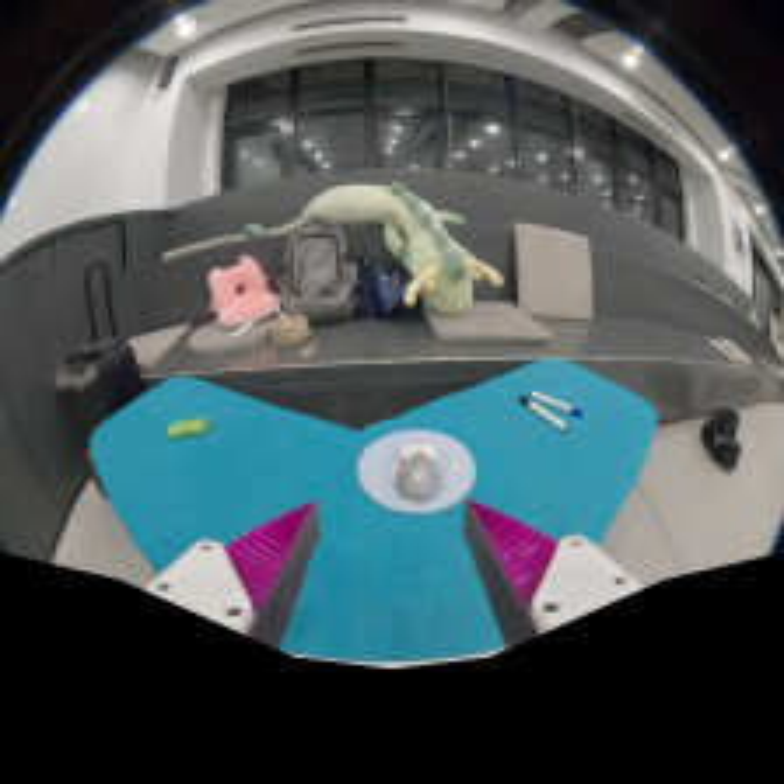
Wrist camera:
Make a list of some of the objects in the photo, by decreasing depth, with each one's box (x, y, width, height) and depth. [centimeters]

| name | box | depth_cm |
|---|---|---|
| beige seat cushion | [514, 224, 78, 94] | 128.3 |
| pink plush pillow | [206, 256, 74, 70] | 124.1 |
| dark blue bag | [354, 259, 56, 59] | 122.0 |
| gray backpack | [276, 220, 81, 102] | 116.2 |
| beige seat cushion | [424, 301, 129, 42] | 115.6 |
| beige seat cushion | [189, 318, 87, 39] | 105.8 |
| green dragon plush toy | [245, 182, 259, 133] | 104.8 |
| brown tape roll | [273, 315, 39, 31] | 103.4 |
| beige seat cushion | [126, 322, 66, 49] | 101.8 |
| green object | [168, 416, 42, 22] | 58.4 |
| round blue mouse pad | [357, 430, 119, 84] | 52.1 |
| gray computer mouse | [396, 444, 45, 56] | 44.4 |

